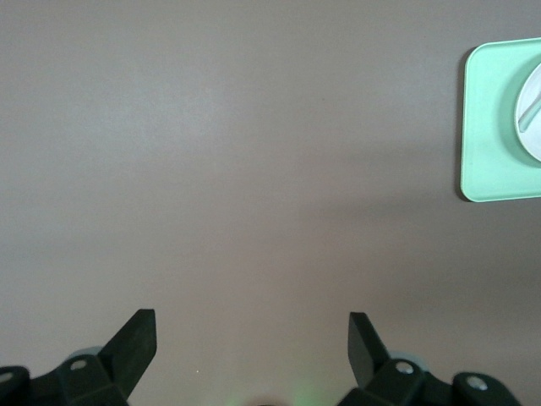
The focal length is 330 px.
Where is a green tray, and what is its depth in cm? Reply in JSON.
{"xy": [500, 171], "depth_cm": 57.8}
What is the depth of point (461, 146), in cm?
57.4
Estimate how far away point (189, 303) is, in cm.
64.5
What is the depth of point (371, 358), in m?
0.115
